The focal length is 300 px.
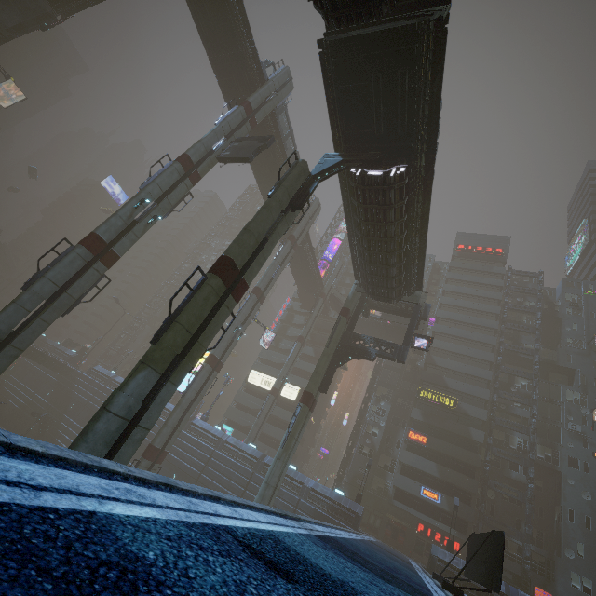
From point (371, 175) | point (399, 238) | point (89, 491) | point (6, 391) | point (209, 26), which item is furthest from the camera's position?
point (6, 391)

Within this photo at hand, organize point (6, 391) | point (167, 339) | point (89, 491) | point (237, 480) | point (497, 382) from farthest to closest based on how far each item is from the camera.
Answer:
point (6, 391) → point (497, 382) → point (237, 480) → point (167, 339) → point (89, 491)

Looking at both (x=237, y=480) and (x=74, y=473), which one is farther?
(x=237, y=480)

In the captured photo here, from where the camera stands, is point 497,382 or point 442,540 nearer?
point 442,540

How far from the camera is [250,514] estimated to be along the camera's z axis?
15.3ft

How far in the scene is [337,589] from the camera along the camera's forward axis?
3.12 m

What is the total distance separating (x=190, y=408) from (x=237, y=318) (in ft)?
32.1

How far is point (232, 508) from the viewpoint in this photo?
4383 mm

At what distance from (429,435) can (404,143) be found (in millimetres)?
38431

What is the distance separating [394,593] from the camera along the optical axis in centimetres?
480

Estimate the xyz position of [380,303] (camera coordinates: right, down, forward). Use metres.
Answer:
(9.00, 0.56, 32.53)

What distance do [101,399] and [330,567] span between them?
5320 centimetres

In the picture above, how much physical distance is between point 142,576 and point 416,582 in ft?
36.5

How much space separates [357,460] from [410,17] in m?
45.5

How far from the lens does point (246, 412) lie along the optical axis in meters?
52.3

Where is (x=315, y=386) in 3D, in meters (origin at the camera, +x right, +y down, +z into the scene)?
(1.45, 7.49, 25.11)

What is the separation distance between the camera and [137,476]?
121 inches

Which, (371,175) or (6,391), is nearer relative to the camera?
(371,175)

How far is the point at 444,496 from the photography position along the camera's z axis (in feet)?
118

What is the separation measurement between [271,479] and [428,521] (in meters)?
25.4

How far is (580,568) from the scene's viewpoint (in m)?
31.7

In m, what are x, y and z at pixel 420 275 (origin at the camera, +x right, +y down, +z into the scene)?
(9.84, -1.83, 23.94)

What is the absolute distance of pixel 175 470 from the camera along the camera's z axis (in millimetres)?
36375
